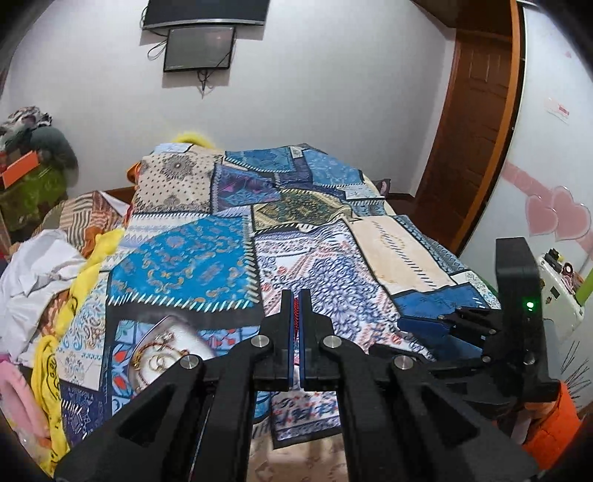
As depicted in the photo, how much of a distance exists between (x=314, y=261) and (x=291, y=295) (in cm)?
22.2

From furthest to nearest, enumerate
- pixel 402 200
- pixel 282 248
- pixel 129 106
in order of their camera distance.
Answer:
1. pixel 402 200
2. pixel 129 106
3. pixel 282 248

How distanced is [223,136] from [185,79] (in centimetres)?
48.1

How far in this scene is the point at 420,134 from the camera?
5.870 ft

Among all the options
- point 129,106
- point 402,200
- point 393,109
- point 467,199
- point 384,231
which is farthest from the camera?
point 402,200

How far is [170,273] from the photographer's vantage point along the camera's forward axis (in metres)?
0.284

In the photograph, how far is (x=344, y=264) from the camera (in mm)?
305

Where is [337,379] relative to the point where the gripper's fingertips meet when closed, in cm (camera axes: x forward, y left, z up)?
(-6.6, -1.3, -1.2)

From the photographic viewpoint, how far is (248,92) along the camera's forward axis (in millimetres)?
1187

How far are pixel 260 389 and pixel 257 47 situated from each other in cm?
155.6

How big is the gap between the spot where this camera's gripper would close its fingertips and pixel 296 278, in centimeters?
18.9

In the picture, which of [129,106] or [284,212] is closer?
[284,212]

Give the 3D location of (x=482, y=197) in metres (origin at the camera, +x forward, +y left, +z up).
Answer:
(0.931, -1.021, 0.227)

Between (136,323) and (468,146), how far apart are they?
218.9 centimetres

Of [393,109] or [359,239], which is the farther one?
[393,109]

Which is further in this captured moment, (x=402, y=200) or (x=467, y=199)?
(x=402, y=200)

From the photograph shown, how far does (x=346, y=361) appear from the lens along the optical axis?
2.67 inches

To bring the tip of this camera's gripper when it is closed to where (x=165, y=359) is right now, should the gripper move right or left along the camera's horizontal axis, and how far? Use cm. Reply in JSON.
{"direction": "left", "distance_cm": 13.4}

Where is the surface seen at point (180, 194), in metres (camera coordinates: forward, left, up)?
(0.527, 0.302, 0.114)

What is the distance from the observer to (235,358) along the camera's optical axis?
0.227ft

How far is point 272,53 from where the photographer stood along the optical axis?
41.84 inches

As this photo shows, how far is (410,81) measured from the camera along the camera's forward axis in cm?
141.7

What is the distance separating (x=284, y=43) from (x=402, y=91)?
3.447 feet

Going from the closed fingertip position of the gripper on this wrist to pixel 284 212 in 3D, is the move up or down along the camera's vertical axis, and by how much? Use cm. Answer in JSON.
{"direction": "up", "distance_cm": 9.3}

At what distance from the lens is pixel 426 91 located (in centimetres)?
150.9

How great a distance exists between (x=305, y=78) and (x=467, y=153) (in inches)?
55.77

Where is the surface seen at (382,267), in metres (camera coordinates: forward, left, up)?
(0.330, -0.130, -0.044)
